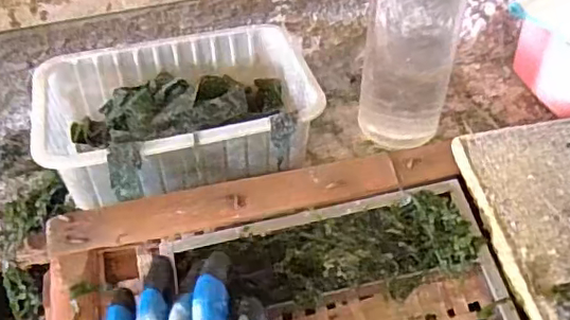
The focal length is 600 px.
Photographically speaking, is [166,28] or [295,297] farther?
[166,28]

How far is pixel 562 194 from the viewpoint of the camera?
479 mm

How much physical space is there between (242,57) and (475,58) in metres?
0.314

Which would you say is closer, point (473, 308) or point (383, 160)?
point (473, 308)

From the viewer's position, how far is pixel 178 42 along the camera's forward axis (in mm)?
623

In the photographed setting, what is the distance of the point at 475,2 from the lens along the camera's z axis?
714 millimetres

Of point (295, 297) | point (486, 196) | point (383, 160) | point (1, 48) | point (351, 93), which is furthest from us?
point (351, 93)

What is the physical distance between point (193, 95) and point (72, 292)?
211 millimetres

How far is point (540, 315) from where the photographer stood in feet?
1.384

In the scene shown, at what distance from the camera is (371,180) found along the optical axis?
1.675 feet

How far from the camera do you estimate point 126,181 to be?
0.502 m

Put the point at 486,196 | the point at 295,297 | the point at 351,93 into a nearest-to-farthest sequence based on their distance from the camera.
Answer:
1. the point at 295,297
2. the point at 486,196
3. the point at 351,93

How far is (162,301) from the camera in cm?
41.2

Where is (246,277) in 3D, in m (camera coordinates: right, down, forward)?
(-0.029, 0.088, 0.447)

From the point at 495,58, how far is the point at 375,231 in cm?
41.1

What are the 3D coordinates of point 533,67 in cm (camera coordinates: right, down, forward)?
(29.5, -11.0, 70.7)

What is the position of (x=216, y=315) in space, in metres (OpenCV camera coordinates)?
(-0.044, 0.100, 0.384)

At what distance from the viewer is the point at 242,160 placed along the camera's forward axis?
0.558 metres

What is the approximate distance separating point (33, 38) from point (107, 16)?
76 mm

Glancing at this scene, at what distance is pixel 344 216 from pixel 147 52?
11.25 inches

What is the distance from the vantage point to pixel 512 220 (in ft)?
1.524

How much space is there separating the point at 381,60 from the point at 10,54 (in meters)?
0.368

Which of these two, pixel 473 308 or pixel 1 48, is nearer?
pixel 473 308
